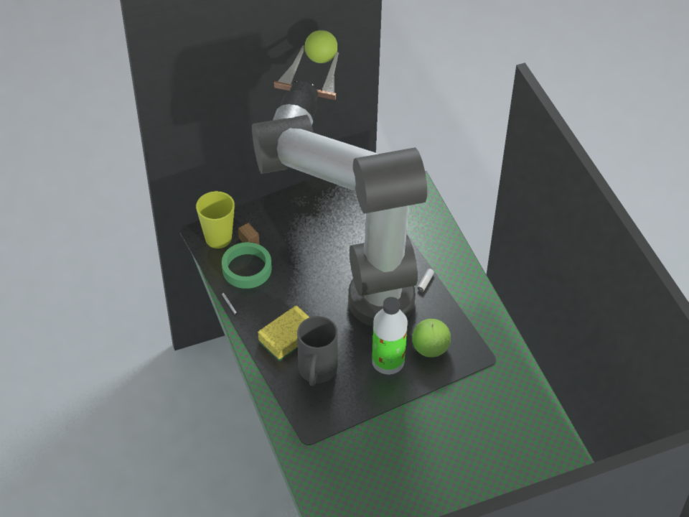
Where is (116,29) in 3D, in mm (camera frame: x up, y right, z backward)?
(715, -713, -4277)

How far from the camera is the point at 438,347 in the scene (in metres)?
2.516

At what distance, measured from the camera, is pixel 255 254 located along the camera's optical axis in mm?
2708

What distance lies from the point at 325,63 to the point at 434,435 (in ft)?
2.966

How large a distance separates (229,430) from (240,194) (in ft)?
1.994

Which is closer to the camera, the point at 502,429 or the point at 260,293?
the point at 502,429

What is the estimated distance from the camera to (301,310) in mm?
2583

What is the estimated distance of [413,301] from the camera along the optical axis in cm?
260.2

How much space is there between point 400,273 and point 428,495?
0.409 metres

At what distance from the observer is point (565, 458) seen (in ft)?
7.958

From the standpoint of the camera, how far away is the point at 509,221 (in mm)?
3016

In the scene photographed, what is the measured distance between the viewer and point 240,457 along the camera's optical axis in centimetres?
330.9

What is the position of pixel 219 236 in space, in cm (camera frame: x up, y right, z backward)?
(4.3, -24.5, -268.6)

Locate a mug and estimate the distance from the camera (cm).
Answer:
[317,350], 243.7 cm

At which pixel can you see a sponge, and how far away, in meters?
(282, 333), 2.549 meters

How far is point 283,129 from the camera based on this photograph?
2594 millimetres

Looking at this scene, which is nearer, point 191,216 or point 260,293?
point 260,293

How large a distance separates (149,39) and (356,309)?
679mm

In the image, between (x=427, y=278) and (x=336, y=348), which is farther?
(x=427, y=278)
